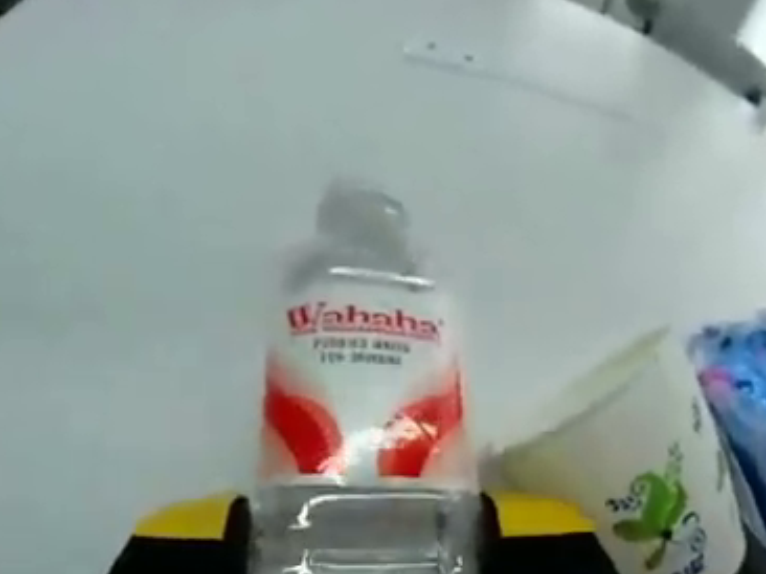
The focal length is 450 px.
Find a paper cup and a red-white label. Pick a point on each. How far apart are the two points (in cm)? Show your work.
Paper cup: at (631, 449), depth ~ 9.2 cm
Red-white label: at (361, 407), depth ~ 9.1 cm
Offset in the image plane ~ 7.1 cm
Depth offset = 9.2 - 9.1 = 0.1 cm
Distance = sqrt(offset in the image plane**2 + depth offset**2) = sqrt(7.1**2 + 0.1**2) = 7.1 cm
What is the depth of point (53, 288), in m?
0.155
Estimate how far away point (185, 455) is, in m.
0.132
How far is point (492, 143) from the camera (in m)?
0.264
